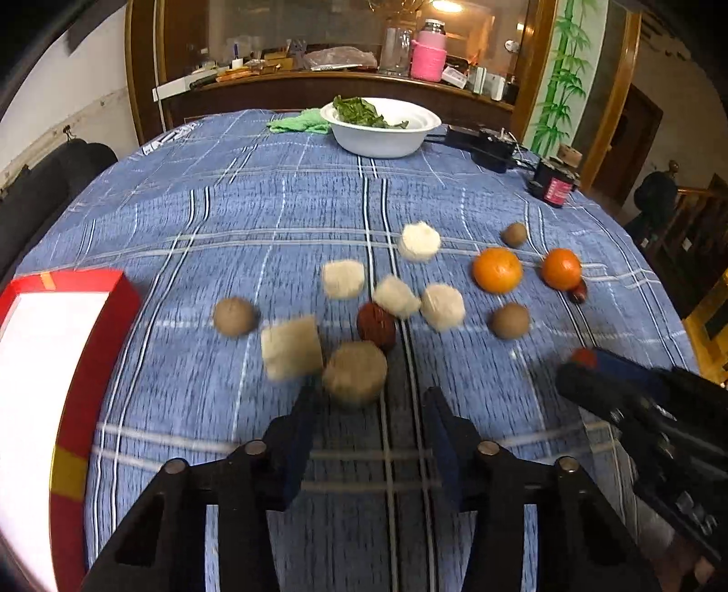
farther from viewpoint point x=283, y=107 vs point x=341, y=294: Point x=283, y=107
farther from camera (point x=478, y=238 vs point x=504, y=544): Point x=478, y=238
point x=484, y=378 compared to point x=544, y=266, nearer: Point x=484, y=378
